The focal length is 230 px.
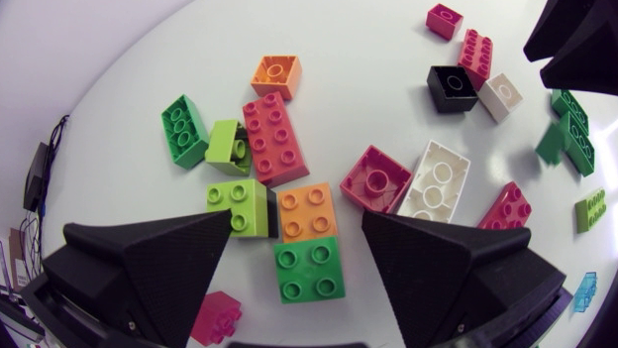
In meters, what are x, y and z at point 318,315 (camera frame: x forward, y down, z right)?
(0.126, 0.092, 0.007)

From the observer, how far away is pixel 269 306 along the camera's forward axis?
0.133m

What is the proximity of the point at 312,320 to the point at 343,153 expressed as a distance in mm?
116

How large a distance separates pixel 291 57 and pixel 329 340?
0.209 meters

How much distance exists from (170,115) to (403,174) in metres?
0.204

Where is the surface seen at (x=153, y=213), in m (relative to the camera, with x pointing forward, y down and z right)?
(0.172, 0.040, -0.145)

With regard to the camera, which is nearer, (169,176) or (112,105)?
(169,176)

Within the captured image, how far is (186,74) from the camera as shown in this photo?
21.9 centimetres

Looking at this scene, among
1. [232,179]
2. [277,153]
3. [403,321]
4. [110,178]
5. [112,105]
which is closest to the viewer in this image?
[403,321]

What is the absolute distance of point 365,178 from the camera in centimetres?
12.4

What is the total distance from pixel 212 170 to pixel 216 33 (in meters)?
0.194

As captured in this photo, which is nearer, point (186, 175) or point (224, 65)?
point (186, 175)

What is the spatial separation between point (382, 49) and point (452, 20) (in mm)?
89

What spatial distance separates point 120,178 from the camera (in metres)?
0.196

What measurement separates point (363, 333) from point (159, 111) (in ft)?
0.940

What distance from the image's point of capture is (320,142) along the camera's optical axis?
0.160m

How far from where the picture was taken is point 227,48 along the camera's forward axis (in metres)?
0.216

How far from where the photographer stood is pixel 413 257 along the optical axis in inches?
2.66

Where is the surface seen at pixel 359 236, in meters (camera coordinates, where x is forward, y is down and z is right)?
(0.137, 0.040, 0.032)

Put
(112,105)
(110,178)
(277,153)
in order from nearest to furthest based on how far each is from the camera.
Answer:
(277,153)
(110,178)
(112,105)

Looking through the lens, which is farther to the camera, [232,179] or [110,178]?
[110,178]

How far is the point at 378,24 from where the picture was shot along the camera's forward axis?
18.5 centimetres

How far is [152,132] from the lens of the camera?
0.203 metres
